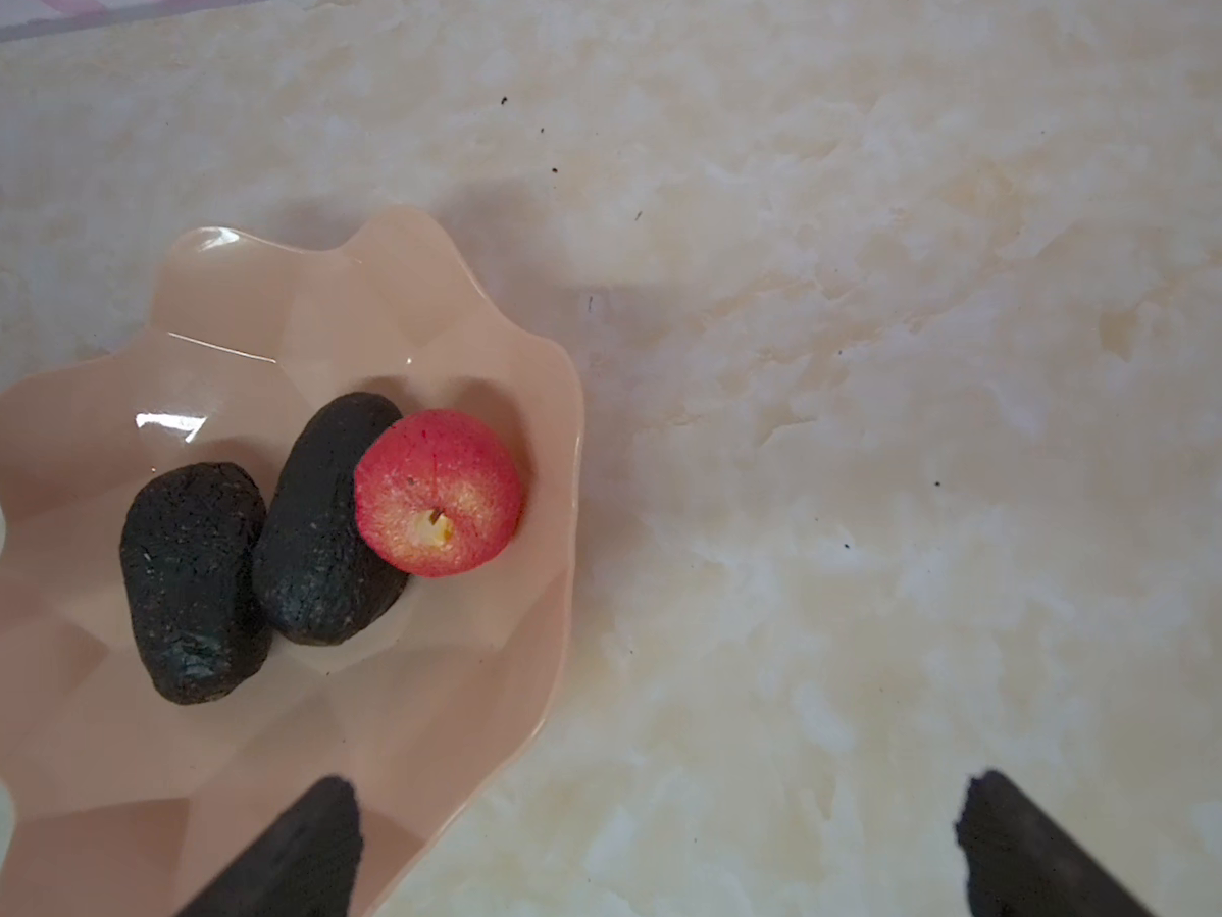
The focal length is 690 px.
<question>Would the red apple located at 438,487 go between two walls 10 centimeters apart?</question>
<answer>Yes.</answer>
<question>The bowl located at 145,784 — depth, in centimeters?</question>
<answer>25.1</answer>
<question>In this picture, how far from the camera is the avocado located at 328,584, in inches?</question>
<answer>9.6</answer>
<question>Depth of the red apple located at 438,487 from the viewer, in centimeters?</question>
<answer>22.6</answer>
